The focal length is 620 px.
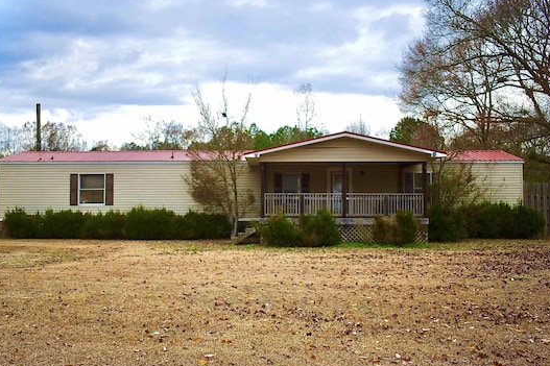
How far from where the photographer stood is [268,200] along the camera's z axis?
21.5m

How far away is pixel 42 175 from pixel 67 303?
16580 millimetres

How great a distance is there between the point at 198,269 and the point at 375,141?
1014 cm

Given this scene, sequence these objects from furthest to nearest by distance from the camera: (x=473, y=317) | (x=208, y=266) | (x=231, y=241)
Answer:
(x=231, y=241) > (x=208, y=266) > (x=473, y=317)

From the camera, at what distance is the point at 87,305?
849 cm

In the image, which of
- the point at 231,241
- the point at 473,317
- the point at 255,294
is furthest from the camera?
the point at 231,241

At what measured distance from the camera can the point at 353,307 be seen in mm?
8648

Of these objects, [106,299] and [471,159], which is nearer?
[106,299]

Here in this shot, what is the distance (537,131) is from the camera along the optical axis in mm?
25478

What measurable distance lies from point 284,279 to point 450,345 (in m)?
4.71

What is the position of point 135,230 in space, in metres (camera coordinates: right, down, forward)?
(-5.15, 1.77, 22.76)

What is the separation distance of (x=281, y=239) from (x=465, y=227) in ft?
24.4

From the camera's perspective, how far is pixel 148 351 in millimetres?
6463

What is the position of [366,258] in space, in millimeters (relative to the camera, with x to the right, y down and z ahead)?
(2287, 1872, 15349)

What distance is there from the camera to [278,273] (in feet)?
39.4

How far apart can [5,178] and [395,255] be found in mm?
15702

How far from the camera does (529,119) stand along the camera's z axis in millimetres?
25459

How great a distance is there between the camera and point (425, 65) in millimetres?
27991

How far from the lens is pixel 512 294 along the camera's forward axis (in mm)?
9535

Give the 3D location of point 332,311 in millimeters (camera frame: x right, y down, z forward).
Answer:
(782, 1750, 8393)

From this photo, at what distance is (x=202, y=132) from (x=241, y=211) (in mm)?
3894

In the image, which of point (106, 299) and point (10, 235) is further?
point (10, 235)

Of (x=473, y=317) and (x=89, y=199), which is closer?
(x=473, y=317)
